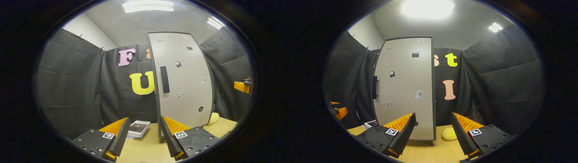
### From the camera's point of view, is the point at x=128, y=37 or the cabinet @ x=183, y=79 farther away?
the point at x=128, y=37

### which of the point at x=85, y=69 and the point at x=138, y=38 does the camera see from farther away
the point at x=138, y=38

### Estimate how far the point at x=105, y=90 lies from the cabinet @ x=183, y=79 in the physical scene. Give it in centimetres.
99.8 centimeters

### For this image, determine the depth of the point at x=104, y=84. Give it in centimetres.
97.4 centimeters

